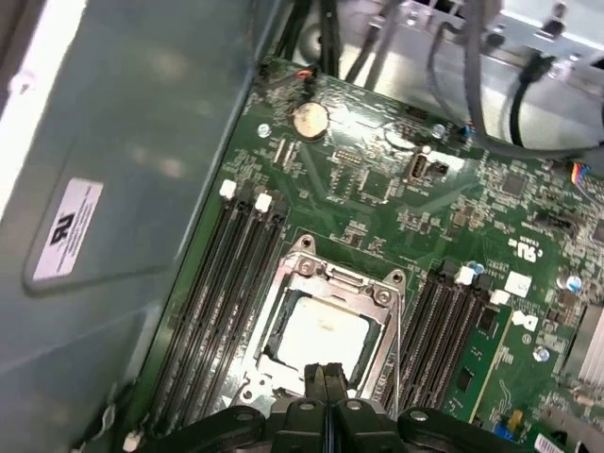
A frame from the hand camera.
The camera sees pixel (364, 73) at a depth of 233 mm.
The camera is separated from the cpu located at (321, 332) by 207 mm.
In this image, the depth of the motherboard located at (396, 216) is roughly 216 mm.
The camera sees pixel (226, 427) at a depth of 95 mm.
